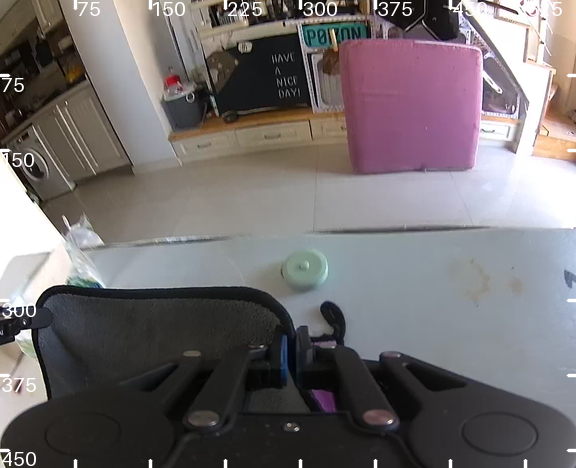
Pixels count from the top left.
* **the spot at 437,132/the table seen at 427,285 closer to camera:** The table seen at 427,285
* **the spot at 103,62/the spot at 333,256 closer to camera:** The spot at 333,256
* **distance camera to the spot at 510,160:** 1.5 meters
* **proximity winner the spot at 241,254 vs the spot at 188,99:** The spot at 241,254
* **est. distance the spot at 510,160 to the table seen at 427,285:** 1.9 meters
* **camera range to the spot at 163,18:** 1.6 meters
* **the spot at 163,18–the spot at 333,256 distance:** 2.2 meters
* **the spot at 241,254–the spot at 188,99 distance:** 1.8 meters
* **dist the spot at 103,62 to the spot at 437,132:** 2.1 meters
